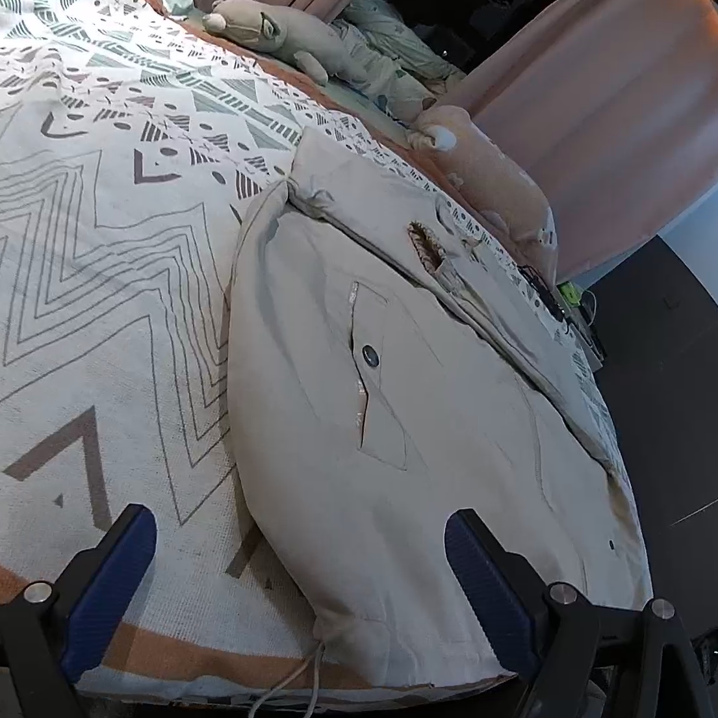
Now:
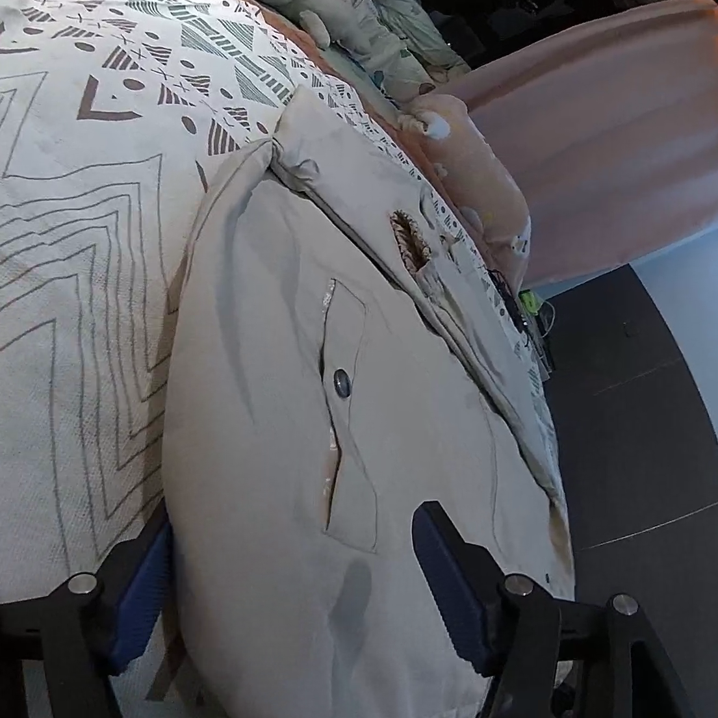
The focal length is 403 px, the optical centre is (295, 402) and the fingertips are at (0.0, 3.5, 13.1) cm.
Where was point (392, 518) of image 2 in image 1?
[423, 457]
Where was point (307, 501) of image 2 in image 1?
[343, 428]
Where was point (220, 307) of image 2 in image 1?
[261, 305]
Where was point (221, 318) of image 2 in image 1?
[263, 312]
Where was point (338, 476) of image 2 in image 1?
[367, 411]
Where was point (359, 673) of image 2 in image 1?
[403, 568]
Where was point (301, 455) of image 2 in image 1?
[336, 398]
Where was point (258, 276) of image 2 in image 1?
[290, 283]
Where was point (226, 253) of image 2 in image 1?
[261, 267]
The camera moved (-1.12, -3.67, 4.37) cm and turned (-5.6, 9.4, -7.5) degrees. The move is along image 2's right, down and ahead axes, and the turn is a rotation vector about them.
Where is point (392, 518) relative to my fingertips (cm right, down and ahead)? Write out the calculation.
Match in image 1: (423, 457)
Lens distortion: small
With the camera's turn undone = (423, 457) rotated by (5.6, -9.4, 7.5) degrees = (347, 427)
Parallax in y = 427 - 518 = -91 px
Pixels from centre = 427 - 402 = 25 px
Depth = (focal length * move down - pixels from centre * move ahead) / parallax = (403 * (-3.67) - 25 * 4.37) / (-91) = (-1479.01 - 109.25) / (-91) = -1588.26 / (-91) = 17.5 cm
Right of the camera: about 4.4 cm
Down from the camera: about 5.3 cm
Offset = (right, down, depth) - fingertips = (4.4, 5.3, 17.5) - (0.0, 3.5, 13.1) = (4.4, 1.8, 4.4) cm
Would the fingertips close on that exact spot? no
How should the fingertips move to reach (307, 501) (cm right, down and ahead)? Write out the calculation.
Match in image 1: (343, 428)
Lens distortion: small
With the camera's turn undone = (343, 428) rotated by (5.6, -9.4, 7.5) degrees = (276, 390)
Parallax in y = 390 - 501 = -111 px
Pixels from centre = 390 - 402 = -12 px
Depth = (focal length * move down - pixels from centre * move ahead) / parallax = (403 * (-3.67) - (-12) * 4.37) / (-111) = (-1479.01 - (-52.44)) / (-111) = -1426.57 / (-111) = 12.9 cm
Right of the camera = (x - centre x) * depth / focal length = (307 - 295) * 12.9 / 403 = 0.4 cm
Down from the camera = (y - centre y) * depth / focal length = (501 - 402) * 12.9 / 403 = 3.2 cm
Offset = (right, down, depth) - fingertips = (0.4, 3.2, 12.9) - (0.0, 3.5, 13.1) = (0.4, -0.3, -0.2) cm
Would the fingertips close on that exact spot? yes
